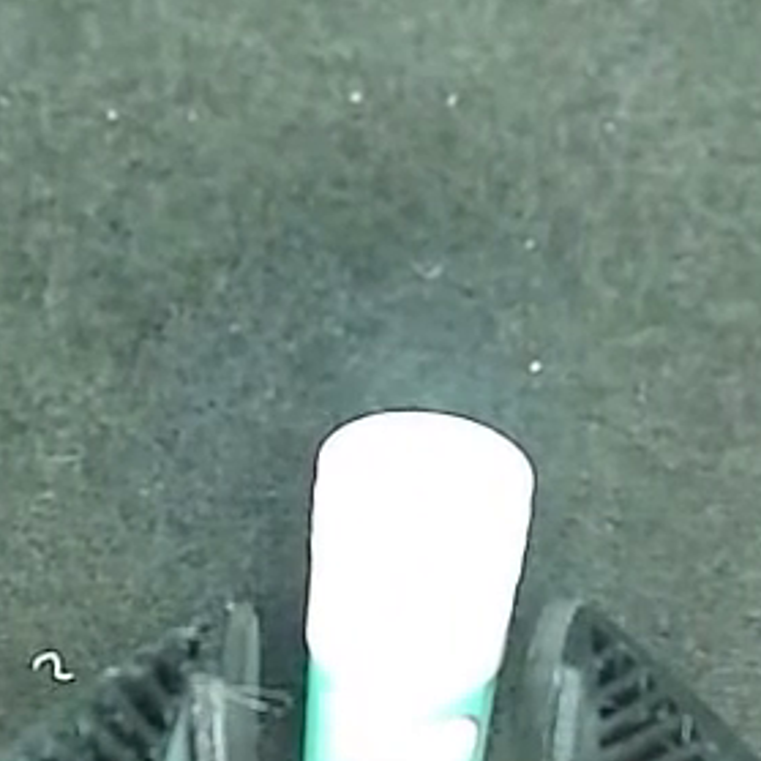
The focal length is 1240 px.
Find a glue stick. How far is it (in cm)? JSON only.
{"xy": [418, 489], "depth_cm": 12.0}
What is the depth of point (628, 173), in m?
0.121
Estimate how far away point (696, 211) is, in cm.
12.2
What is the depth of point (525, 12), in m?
0.114
